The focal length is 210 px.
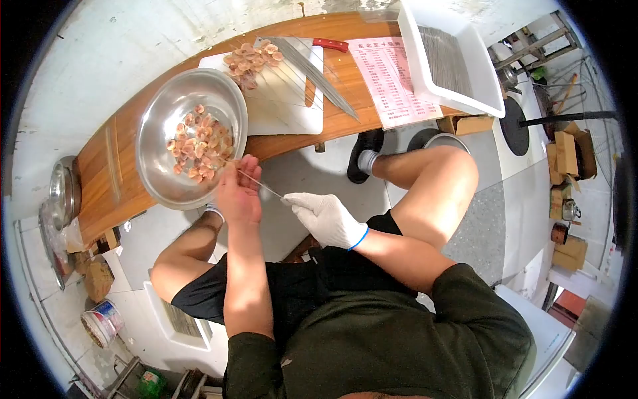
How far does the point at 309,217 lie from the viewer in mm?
346

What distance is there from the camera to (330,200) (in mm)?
345

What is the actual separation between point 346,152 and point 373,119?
1.001ft

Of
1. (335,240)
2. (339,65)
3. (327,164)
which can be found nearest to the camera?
(335,240)

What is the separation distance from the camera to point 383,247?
33.9 centimetres

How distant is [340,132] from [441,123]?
22.20 inches

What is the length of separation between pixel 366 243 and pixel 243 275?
21.7 cm

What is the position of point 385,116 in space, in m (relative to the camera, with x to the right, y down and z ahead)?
(0.174, -0.227, 0.477)

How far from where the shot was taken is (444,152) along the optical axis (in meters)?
0.358

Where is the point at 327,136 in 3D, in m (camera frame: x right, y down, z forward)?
(0.022, -0.164, 0.478)

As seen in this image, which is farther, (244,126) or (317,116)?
(317,116)

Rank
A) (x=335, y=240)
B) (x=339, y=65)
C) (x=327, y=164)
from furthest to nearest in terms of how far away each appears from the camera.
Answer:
(x=327, y=164) → (x=339, y=65) → (x=335, y=240)

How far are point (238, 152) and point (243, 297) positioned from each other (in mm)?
273

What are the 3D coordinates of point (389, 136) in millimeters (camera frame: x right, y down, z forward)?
(285, -273, 765)

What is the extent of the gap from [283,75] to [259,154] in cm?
21.8

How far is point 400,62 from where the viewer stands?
459 mm

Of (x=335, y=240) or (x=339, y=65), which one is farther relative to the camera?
(x=339, y=65)

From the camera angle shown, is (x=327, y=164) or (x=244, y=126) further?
(x=327, y=164)

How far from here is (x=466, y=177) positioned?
0.330 m

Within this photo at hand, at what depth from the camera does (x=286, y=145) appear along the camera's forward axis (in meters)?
0.482

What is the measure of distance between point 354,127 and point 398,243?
294 mm

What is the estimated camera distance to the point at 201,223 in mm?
538

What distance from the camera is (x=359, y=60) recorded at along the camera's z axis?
0.456 meters
